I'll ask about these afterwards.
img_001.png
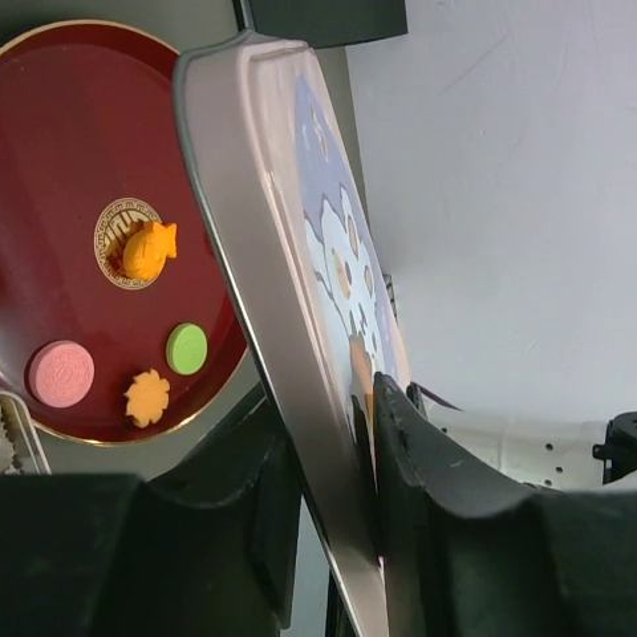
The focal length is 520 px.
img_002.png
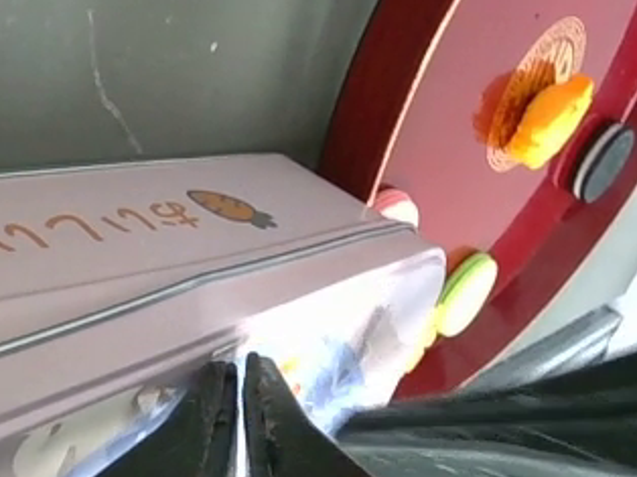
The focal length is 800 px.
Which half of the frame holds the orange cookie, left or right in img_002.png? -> Right
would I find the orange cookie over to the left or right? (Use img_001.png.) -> Left
